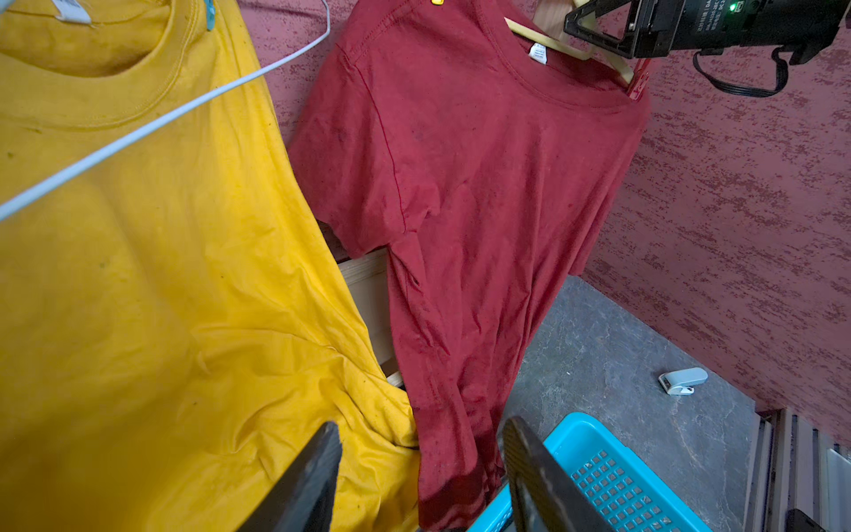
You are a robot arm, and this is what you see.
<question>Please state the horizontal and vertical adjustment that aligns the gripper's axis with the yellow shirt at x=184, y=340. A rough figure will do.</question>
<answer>left by 18 centimetres, down by 7 centimetres</answer>
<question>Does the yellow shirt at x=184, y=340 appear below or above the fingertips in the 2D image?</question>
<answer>above</answer>
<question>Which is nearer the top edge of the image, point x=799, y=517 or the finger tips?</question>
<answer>the finger tips</answer>
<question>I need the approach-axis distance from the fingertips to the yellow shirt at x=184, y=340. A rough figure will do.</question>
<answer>approximately 12 centimetres</answer>
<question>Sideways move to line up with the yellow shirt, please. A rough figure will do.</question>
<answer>left by 18 centimetres</answer>
